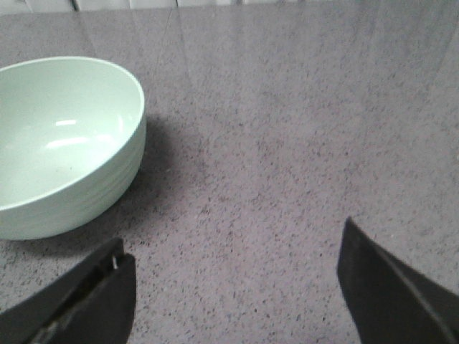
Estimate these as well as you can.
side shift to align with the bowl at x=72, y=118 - 6.9 in left.
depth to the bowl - 15.5 in.
